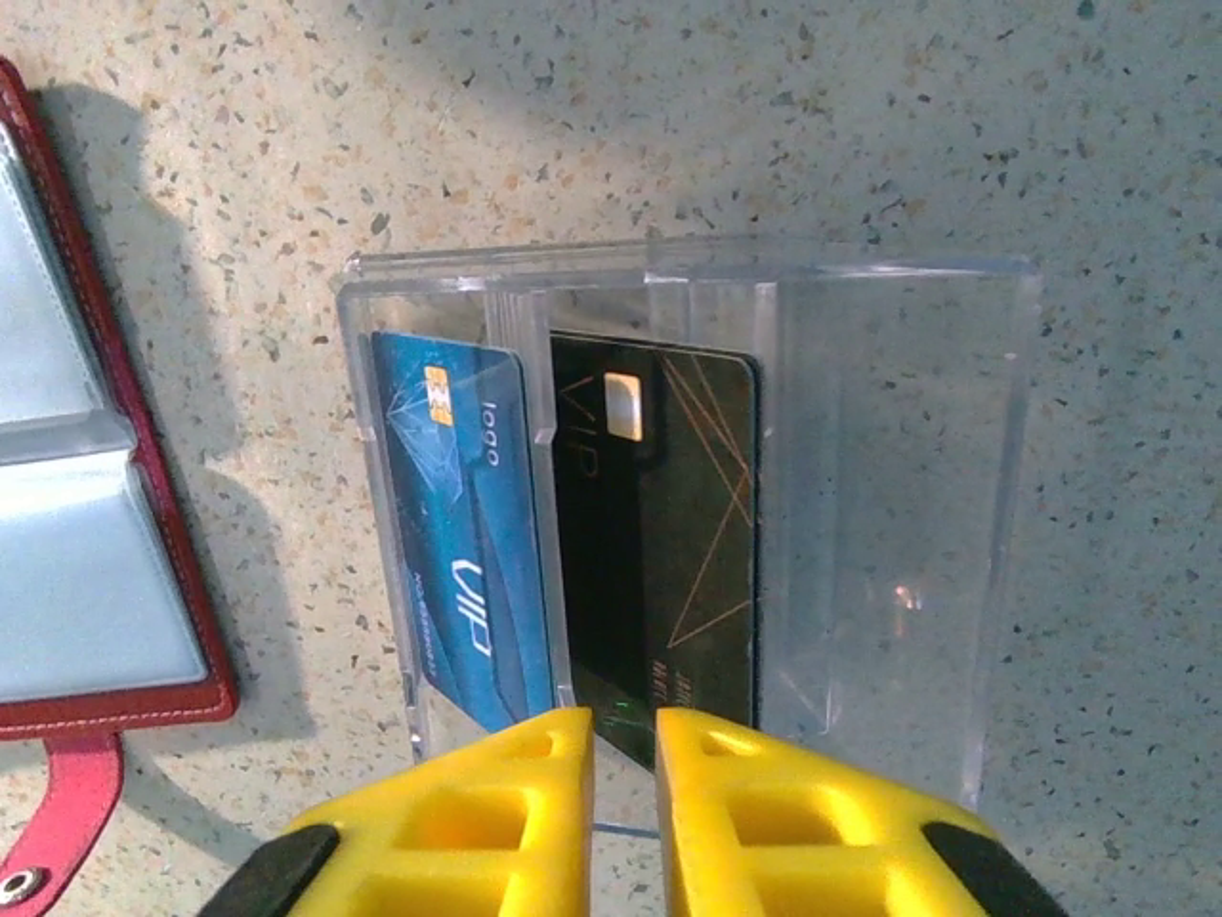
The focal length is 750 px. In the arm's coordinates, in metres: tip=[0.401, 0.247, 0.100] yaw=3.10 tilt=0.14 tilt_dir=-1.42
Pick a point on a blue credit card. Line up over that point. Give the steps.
Blue credit card: at (451, 400)
Where the gripper would land: (629, 581)
Error right in the image ≈ -0.033 m
Error up in the image ≈ 0.031 m
Image right, in the arm's axes = (cos(yaw), sin(yaw)) = (cos(3.10), sin(3.10)) = (-0.999, 0.042)
Image up, in the arm's axes = (-sin(yaw), cos(yaw)) = (-0.042, -0.999)
Move = error right · image right + error up · image up = -0.033 · (-0.999, 0.042) + 0.031 · (-0.042, -0.999) = (0.032, -0.032) m
Goal = tip + move = (0.401, 0.247) + (0.032, -0.032) = (0.433, 0.215) m
Length of the move = √(0.032² + (-0.032)²) = 0.045 m
Lined up already (within 0.02 m)? 0.045 ≥ 0.02, so no
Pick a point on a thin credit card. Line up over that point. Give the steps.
Thin credit card: at (655, 438)
Where the gripper would land: (629, 581)
Error right in the image ≈ 0.004 m
Error up in the image ≈ 0.027 m
Image right, in the arm's axes = (cos(yaw), sin(yaw)) = (cos(3.10), sin(3.10)) = (-0.999, 0.042)
Image up, in the arm's axes = (-sin(yaw), cos(yaw)) = (-0.042, -0.999)
Move = error right · image right + error up · image up = 0.004 · (-0.999, 0.042) + 0.027 · (-0.042, -0.999) = (-0.005, -0.027) m
Goal = tip + move = (0.401, 0.247) + (-0.005, -0.027) = (0.396, 0.220) m
Length of the move = √((-0.005)² + (-0.027)²) = 0.027 m
Lined up already (within 0.02 m)? 0.027 ≥ 0.02, so no
